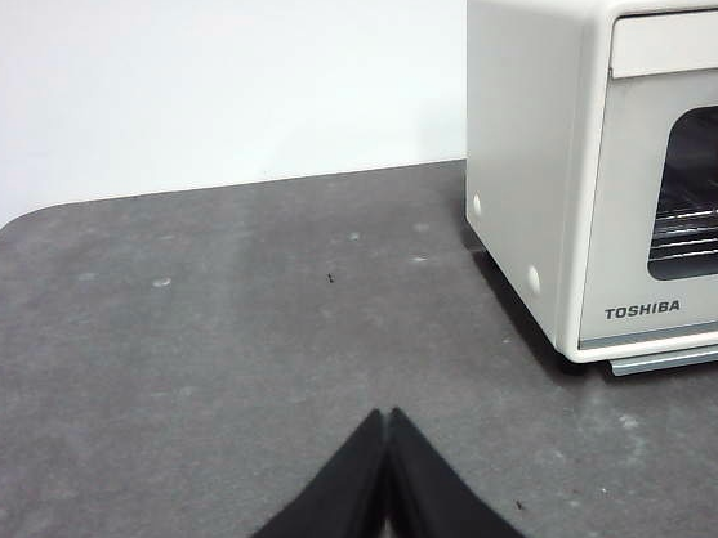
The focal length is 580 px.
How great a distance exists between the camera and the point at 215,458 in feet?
1.034

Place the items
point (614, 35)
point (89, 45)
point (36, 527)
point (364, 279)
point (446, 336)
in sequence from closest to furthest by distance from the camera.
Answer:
point (614, 35)
point (36, 527)
point (446, 336)
point (364, 279)
point (89, 45)

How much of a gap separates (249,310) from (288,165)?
316mm

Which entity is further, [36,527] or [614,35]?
[36,527]

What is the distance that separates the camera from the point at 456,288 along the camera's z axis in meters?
0.452

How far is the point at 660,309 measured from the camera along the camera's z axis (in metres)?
0.306

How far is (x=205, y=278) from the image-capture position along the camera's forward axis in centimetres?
51.0

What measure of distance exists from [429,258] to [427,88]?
0.926 feet

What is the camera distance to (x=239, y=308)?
45.8 centimetres

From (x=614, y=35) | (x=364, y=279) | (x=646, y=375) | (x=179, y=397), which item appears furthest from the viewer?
(x=364, y=279)

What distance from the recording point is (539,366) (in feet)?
1.172

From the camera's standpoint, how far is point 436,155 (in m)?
0.736

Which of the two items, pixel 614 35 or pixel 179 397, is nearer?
pixel 614 35

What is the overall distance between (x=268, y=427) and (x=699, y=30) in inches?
11.17

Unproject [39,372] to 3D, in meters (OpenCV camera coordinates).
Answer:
(-0.216, 0.070, 0.407)

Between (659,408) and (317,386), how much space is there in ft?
0.644

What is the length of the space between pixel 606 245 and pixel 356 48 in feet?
1.553

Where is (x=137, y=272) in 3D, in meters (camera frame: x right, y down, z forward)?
(-0.197, 0.003, 0.534)

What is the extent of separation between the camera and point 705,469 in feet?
0.898

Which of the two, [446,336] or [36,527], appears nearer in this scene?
[36,527]

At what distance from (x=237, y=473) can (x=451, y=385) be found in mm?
132

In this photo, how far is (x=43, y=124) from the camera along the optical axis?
683mm

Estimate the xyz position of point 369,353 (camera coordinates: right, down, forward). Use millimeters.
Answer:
(7, 56, 387)
